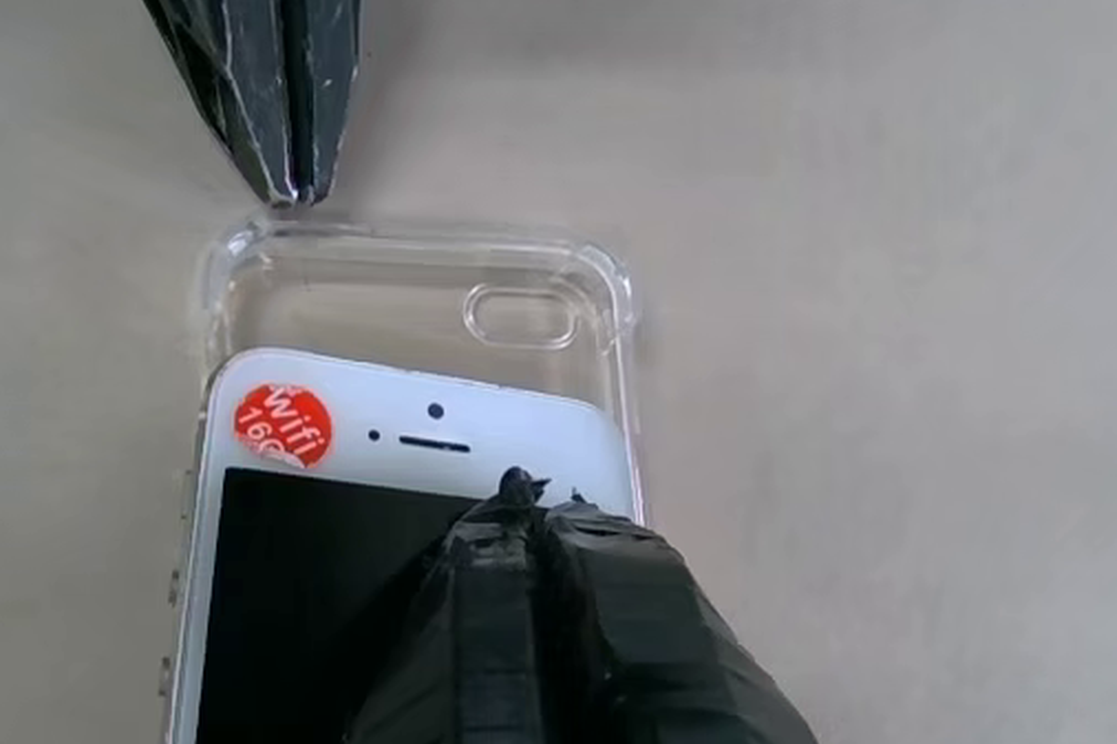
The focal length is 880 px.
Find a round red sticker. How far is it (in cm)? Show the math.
Pixel: (283, 422)
Edges: (236, 407), (331, 434)
Size in pixels = sqrt((331 - 236)^2 + (434 - 407)^2) = 99 px
Actual size ≈ 1.1 cm
Distance = focal length * actual size / size in pixels = 880 * 1.1 / 99 = 9.8 cm
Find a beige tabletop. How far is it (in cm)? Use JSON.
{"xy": [897, 270], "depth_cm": 12.9}
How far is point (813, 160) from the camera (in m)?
0.131
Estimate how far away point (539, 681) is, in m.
0.064
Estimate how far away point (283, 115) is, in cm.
10.7
